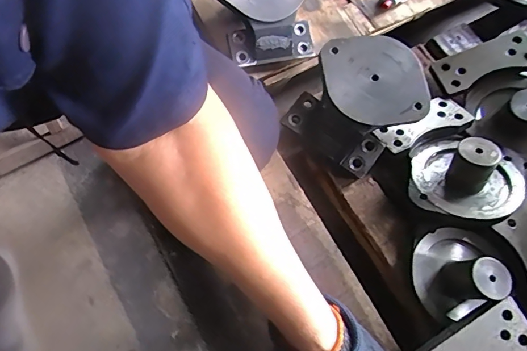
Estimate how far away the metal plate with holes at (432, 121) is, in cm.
61.6
